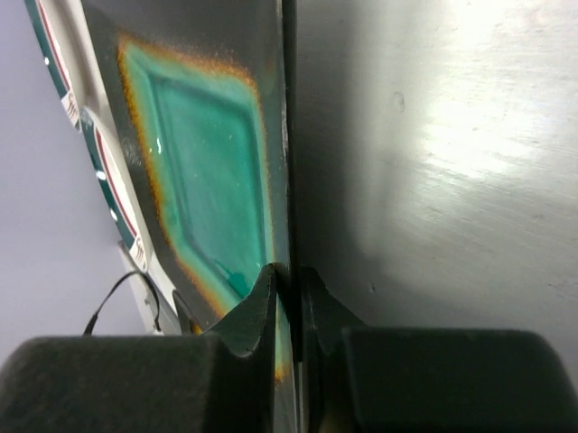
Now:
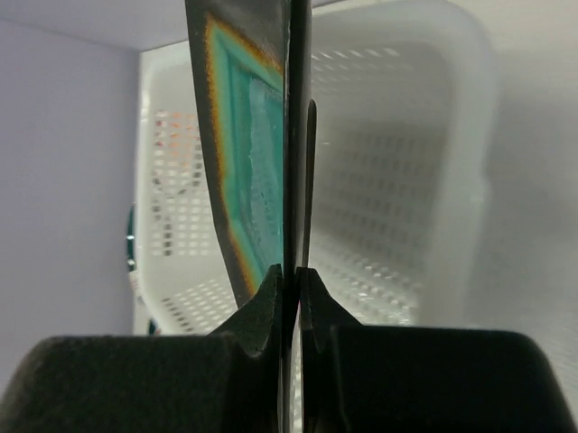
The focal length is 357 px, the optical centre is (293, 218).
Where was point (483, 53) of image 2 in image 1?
out of view
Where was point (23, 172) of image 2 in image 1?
out of view
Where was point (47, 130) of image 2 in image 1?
out of view
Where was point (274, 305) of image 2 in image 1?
on the gripper
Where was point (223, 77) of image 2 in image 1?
moved
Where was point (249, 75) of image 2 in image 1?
moved
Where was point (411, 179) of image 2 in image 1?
out of view
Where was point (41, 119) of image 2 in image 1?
out of view
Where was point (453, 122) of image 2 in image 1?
out of view
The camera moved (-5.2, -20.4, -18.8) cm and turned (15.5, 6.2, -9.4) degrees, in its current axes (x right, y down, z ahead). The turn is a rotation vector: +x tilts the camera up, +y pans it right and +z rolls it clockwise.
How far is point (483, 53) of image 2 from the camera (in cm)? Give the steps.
In image 1: out of view, so can't triangulate
Depth by eye ≈ 21.2 cm
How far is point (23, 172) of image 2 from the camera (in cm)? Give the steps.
In image 1: out of view, so can't triangulate
Depth by eye ≈ 63.5 cm
